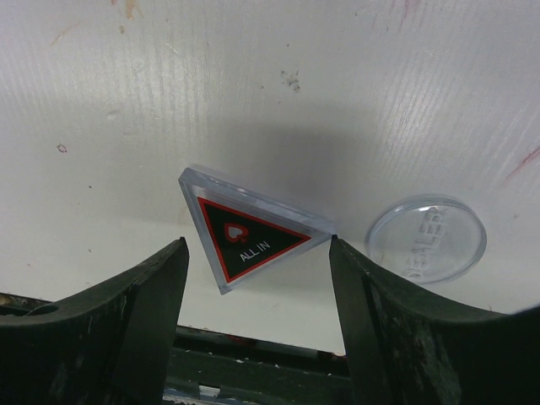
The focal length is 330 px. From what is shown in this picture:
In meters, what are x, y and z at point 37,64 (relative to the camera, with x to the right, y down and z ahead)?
(-0.091, -0.054, 0.127)

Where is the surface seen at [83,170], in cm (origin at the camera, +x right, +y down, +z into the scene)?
(-8.7, -1.6, 15.3)

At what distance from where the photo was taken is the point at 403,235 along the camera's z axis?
5.96 inches

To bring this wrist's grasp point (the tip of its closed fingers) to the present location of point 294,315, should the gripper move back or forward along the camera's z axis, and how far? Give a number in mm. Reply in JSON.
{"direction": "forward", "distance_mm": 44}

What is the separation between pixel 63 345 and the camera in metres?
0.06

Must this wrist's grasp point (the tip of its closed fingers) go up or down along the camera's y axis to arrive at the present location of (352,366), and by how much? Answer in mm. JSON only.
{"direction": "down", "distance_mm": 36}

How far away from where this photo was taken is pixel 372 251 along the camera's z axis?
0.16 meters

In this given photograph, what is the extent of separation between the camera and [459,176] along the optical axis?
133mm

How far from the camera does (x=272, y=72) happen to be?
0.12 meters

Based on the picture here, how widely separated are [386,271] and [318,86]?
0.224 feet

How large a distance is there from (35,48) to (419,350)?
158 mm

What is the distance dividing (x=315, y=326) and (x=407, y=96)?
139mm

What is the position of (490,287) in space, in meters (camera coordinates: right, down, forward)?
(0.110, 0.042, 0.164)

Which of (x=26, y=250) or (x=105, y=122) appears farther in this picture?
(x=26, y=250)

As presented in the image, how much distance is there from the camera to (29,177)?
15.8 cm

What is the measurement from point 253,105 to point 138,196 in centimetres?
7.3

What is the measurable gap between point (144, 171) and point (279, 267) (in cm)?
8.1

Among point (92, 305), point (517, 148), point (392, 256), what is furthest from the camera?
point (392, 256)

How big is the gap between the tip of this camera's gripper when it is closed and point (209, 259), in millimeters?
31

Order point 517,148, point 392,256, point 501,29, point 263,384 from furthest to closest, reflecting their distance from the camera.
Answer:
1. point 263,384
2. point 392,256
3. point 517,148
4. point 501,29

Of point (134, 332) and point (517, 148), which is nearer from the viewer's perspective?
point (134, 332)

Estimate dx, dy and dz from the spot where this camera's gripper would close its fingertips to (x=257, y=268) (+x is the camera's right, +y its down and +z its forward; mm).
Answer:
(-1, 12, 14)

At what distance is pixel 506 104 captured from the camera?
0.12m

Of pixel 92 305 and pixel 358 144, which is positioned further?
pixel 358 144

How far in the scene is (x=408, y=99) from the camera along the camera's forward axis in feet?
0.39

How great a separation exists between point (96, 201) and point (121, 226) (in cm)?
1.8

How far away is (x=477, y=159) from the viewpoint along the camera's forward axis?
12.8 centimetres
